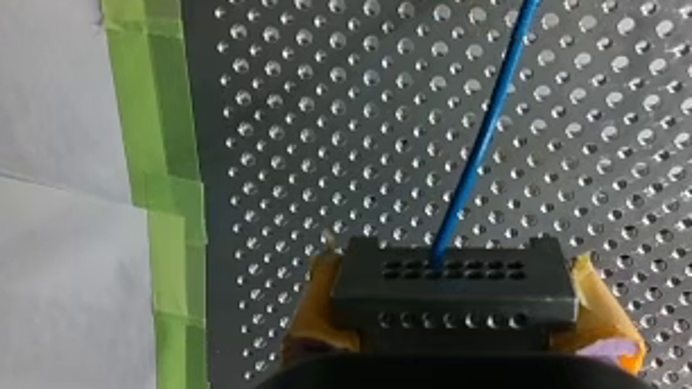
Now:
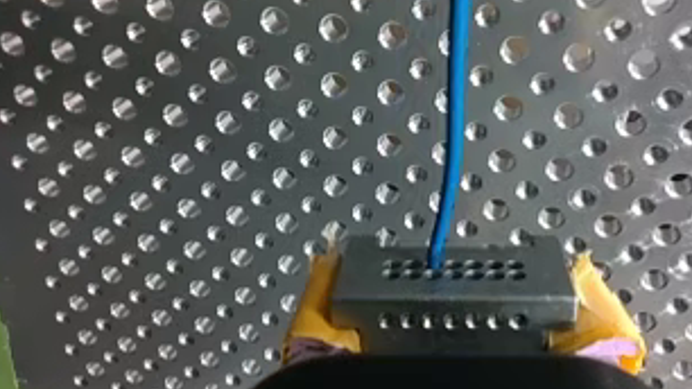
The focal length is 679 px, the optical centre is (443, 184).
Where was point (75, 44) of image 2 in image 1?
[289, 216]
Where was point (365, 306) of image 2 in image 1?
moved
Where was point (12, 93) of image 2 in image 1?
[246, 242]
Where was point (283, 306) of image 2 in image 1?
hidden
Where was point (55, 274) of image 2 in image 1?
[250, 347]
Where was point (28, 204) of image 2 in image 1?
[241, 304]
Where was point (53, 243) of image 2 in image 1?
[253, 327]
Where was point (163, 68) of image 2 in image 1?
[337, 229]
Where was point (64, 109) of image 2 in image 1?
[275, 251]
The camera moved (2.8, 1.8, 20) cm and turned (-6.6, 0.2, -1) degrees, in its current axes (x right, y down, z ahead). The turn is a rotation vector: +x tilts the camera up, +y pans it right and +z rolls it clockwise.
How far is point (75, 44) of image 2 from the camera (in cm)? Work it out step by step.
Same point in image 1: (289, 216)
Lens distortion: small
Corrected for the turn = (289, 216) rotated by (6.6, -0.2, 1) degrees = (286, 135)
Shift in x = 286 - 75 = 211 px
Pixels from centre = 286 - 443 = -157 px
Depth = (focal length · move right - pixels from centre · move ahead) / shift = (679 · 2.8 - (-157) · 20) / 211 = (1901.2 - (-3140)) / 211 = 5041.2 / 211 = 23.9 cm
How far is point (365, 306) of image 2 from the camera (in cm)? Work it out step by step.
Same point in image 1: it moved, so can't triangulate
Depth ≈ 11.4 cm
